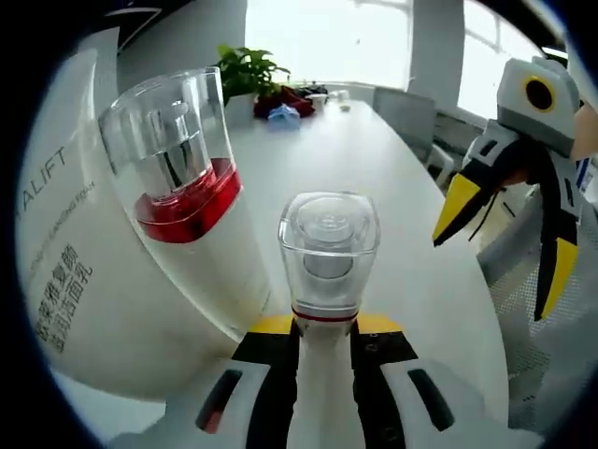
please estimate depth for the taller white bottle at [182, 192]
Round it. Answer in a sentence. Measured from the camera, the taller white bottle at [182, 192] is 0.05 metres away.
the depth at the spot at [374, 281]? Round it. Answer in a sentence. Along the camera's viewing axis, the spot at [374, 281] is 0.18 metres out.
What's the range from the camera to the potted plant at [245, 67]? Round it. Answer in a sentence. From the viewpoint of this photo, the potted plant at [245, 67] is 0.53 metres away.
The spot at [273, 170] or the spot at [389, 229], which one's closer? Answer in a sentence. Comparing the spot at [389, 229] with the spot at [273, 170], the nearer to the camera is the spot at [389, 229].
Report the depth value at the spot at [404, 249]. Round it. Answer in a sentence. The spot at [404, 249] appears at a camera distance of 0.21 metres.
